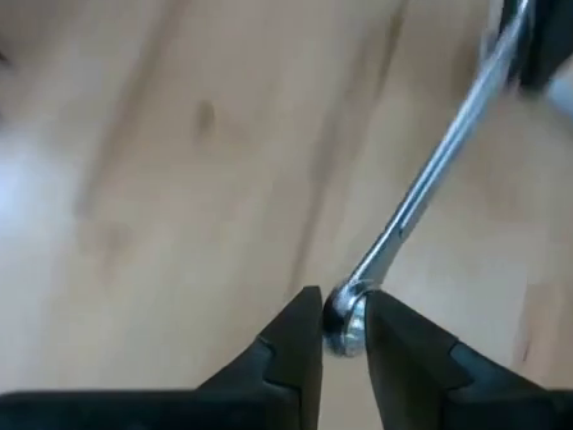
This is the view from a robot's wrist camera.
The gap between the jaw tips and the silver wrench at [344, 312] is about 0.4 cm.
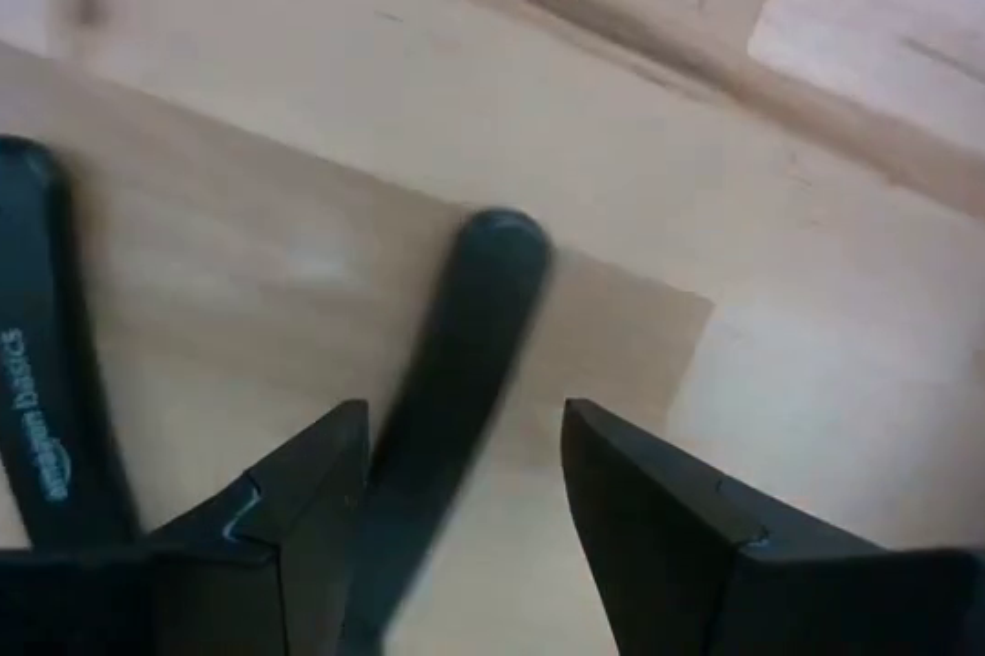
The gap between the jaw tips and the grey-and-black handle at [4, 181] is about 9.2 cm.
